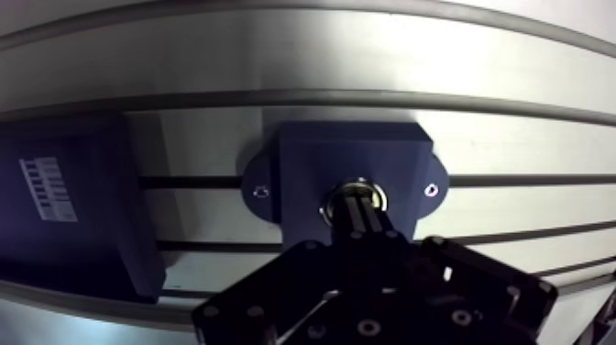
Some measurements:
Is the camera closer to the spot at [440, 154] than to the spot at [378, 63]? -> Nope.
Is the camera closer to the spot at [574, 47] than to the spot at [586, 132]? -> Yep.
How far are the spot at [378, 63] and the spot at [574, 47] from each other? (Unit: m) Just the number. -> 0.132
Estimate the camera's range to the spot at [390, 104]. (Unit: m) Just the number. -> 0.181
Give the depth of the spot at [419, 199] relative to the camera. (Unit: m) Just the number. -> 0.178
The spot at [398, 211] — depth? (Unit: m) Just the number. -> 0.181
